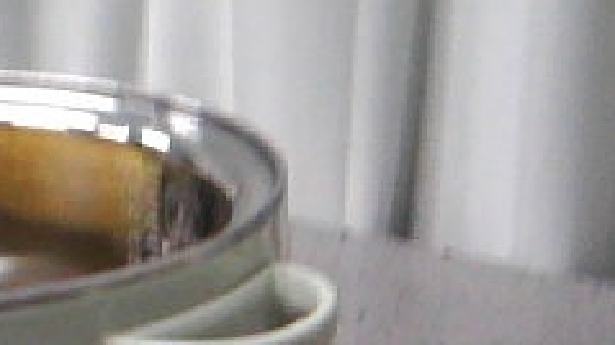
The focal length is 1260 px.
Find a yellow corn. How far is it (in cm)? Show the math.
Location: (96, 186)
Endpoints: (59, 226), (77, 135)
Apparent span = √((77 − 59)² + (226 − 135)²) = 93 px
Actual span ≈ 3.7 cm
Distance from the camera = focal length × actual span / apparent span = 1260 × 3.7 / 93 = 50.1 cm
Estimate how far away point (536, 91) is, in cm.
68.4
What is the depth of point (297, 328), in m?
0.322
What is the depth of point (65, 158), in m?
0.502
